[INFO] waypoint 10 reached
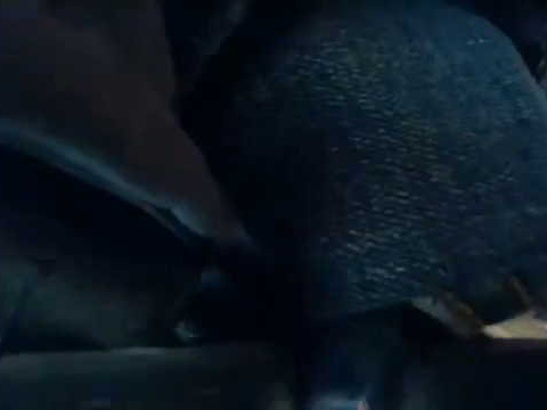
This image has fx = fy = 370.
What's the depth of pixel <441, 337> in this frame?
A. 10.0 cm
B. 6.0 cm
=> B. 6.0 cm
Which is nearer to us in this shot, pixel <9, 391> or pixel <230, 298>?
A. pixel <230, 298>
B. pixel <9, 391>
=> B. pixel <9, 391>
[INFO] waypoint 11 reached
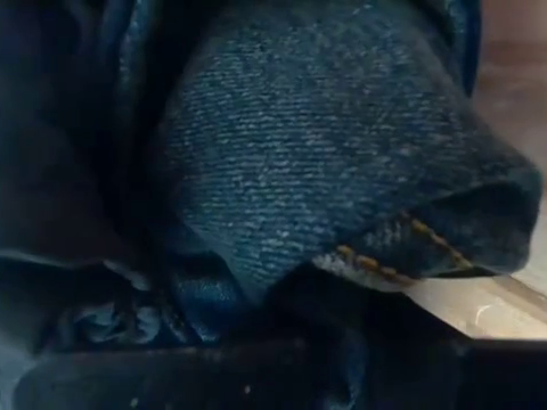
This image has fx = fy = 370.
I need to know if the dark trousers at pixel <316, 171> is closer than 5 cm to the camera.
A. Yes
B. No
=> B. No
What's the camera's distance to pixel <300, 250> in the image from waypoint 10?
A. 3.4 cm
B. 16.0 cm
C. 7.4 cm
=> C. 7.4 cm
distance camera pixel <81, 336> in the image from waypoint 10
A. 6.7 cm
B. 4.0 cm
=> A. 6.7 cm
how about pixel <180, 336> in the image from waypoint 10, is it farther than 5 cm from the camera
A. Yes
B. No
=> A. Yes
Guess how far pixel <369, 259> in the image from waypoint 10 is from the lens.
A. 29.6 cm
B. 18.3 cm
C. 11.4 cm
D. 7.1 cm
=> D. 7.1 cm
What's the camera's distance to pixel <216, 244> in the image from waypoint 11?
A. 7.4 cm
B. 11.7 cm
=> A. 7.4 cm
